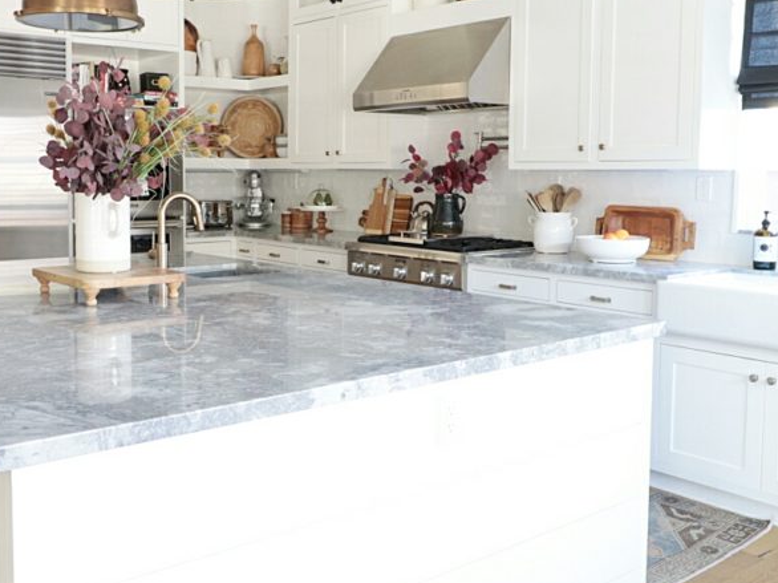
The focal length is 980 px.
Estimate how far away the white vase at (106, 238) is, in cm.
272.5
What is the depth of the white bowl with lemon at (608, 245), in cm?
413.7
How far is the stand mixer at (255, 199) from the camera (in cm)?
669.1
